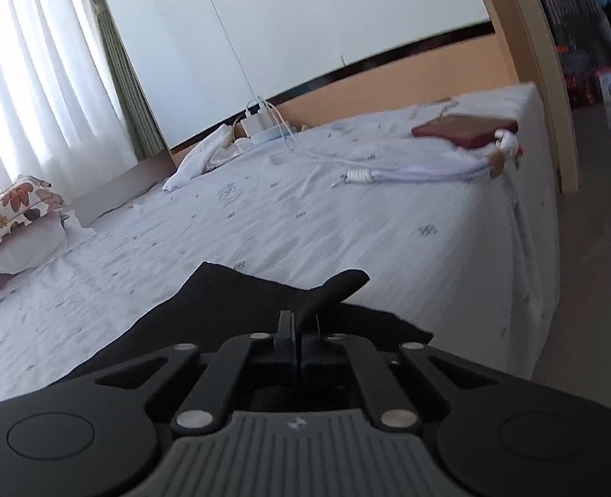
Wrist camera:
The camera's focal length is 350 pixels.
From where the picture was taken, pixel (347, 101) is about 832 millimetres away.
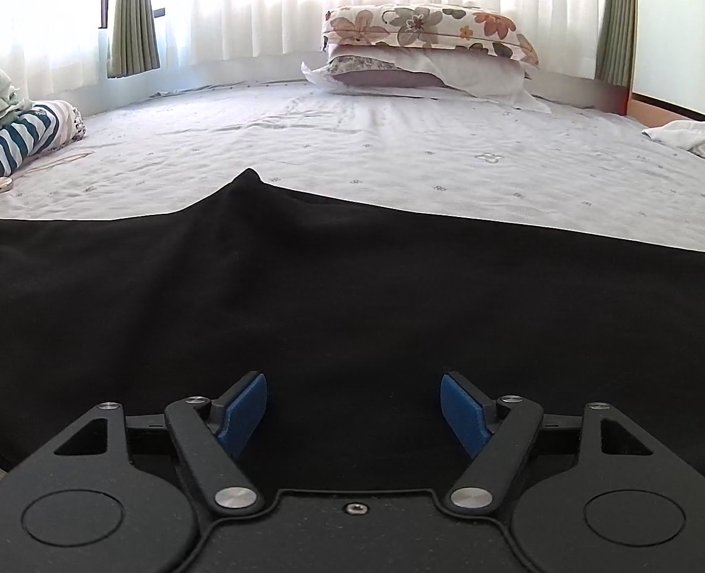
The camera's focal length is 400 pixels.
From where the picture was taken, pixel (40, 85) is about 984 millimetres away.
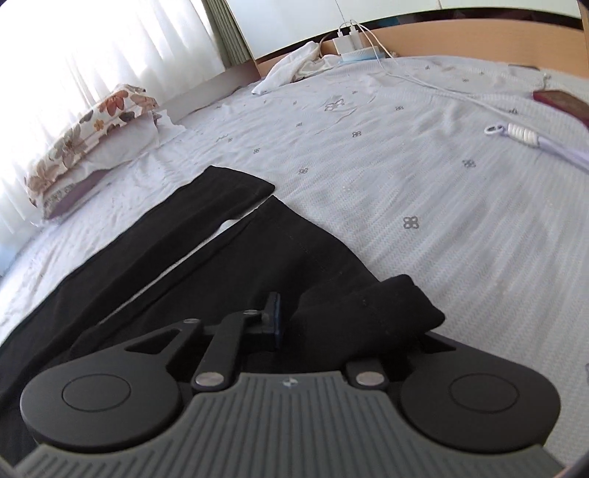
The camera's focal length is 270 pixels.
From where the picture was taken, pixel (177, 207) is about 356 millimetres away.
